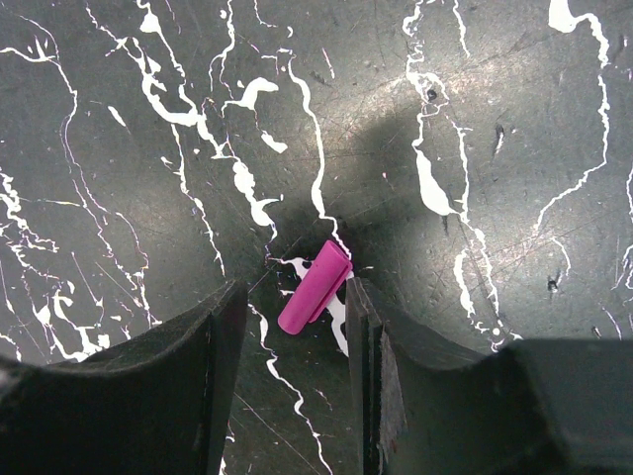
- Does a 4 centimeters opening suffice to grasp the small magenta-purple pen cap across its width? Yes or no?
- Yes
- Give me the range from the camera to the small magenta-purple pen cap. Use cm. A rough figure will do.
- Approximately 15 centimeters
